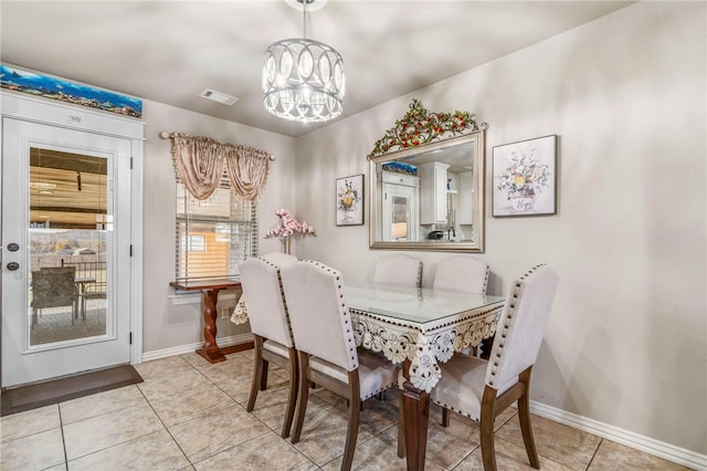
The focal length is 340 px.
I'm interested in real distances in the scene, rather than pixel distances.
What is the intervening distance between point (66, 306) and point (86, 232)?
2.18 feet

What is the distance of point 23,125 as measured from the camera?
2.76m

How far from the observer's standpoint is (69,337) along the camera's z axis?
9.72 ft

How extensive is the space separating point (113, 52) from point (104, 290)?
2033mm

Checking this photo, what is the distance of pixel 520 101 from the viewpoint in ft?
8.03

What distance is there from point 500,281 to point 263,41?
8.01 feet

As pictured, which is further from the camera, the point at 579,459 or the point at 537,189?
the point at 537,189

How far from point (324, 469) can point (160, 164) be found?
10.4 feet

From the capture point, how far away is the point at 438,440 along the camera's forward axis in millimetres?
2016

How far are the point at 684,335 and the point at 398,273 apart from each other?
6.06ft

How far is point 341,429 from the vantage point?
2.12 m

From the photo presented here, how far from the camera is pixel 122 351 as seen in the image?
3.19 metres

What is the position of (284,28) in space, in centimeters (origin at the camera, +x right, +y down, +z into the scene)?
(-46, -137, 223)

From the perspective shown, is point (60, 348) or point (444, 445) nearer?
point (444, 445)

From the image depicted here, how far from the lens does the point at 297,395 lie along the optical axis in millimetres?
2080

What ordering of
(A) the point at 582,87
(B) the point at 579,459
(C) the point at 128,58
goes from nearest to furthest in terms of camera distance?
(B) the point at 579,459 → (A) the point at 582,87 → (C) the point at 128,58

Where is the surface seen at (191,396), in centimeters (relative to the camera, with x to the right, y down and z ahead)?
(-124, 123, 258)

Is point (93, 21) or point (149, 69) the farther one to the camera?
point (149, 69)

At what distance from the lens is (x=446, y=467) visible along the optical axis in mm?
1770

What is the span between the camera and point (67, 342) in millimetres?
2947

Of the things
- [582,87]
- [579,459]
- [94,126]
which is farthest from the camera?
[94,126]

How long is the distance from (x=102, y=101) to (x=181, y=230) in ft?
4.49

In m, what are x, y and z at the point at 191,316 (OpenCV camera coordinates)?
(-1.75, 0.88, 3.65)
